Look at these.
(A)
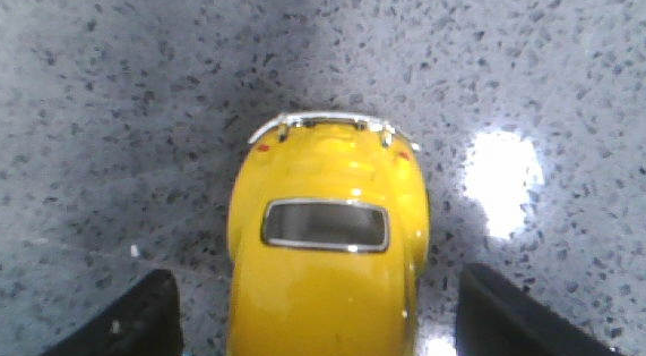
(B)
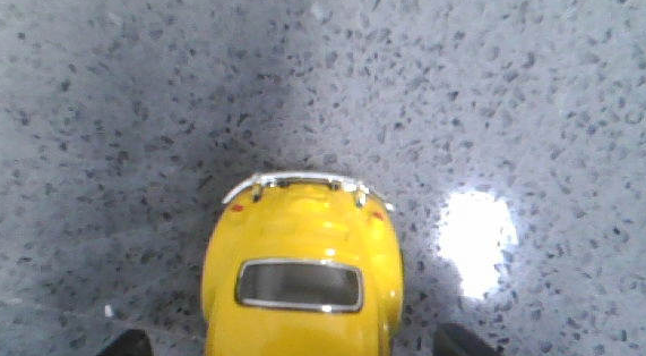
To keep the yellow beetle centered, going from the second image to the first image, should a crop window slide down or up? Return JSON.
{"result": "up"}
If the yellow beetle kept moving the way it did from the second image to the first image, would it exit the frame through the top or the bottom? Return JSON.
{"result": "the top"}
